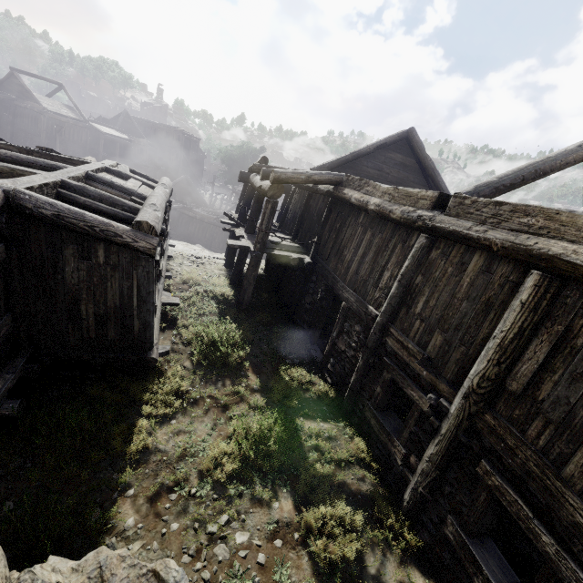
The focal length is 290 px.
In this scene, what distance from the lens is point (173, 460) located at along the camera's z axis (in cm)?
516

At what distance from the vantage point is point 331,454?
6047 millimetres

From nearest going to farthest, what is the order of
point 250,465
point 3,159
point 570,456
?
1. point 570,456
2. point 250,465
3. point 3,159

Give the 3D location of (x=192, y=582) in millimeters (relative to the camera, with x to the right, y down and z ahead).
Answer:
(-1277, 3760, 3766)

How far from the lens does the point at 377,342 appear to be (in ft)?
21.9

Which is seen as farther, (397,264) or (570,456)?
(397,264)

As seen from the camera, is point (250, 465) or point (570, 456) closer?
point (570, 456)

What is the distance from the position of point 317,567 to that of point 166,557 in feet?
7.06

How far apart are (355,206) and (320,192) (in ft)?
8.92

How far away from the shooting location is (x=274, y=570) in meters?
4.06

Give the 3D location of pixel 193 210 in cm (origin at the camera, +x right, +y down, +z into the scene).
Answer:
(-1074, -885, 3198)

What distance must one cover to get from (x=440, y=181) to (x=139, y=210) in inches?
511

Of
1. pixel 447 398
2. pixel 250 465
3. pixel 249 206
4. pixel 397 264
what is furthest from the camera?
pixel 249 206

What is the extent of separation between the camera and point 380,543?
4.73 meters

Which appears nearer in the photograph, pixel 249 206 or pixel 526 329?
pixel 526 329

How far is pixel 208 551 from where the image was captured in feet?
13.5

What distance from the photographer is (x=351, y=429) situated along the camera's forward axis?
6980 millimetres

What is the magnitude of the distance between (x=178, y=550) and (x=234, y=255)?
1214cm

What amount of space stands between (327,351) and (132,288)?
17.8 feet

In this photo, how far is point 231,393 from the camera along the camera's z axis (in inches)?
277

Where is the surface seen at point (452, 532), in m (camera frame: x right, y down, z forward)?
(2.44, 3.66, 4.43)

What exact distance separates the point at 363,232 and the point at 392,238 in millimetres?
1301

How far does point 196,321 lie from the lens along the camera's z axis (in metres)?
9.39
